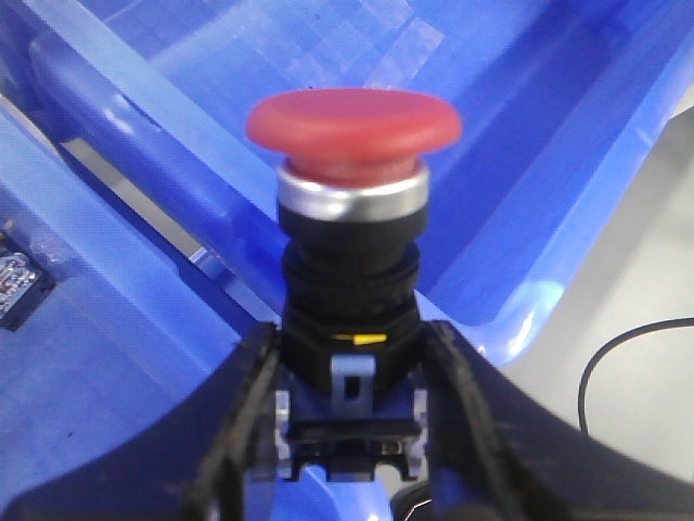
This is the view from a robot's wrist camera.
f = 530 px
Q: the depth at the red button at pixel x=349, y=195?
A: Approx. 92 mm.
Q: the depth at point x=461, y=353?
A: Approx. 96 mm.
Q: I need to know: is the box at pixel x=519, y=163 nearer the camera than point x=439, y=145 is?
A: No.
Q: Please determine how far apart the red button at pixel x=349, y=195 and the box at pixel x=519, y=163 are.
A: Approx. 395 mm.
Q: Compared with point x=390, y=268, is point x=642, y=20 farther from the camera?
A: Yes.
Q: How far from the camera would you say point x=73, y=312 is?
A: Approx. 329 mm.
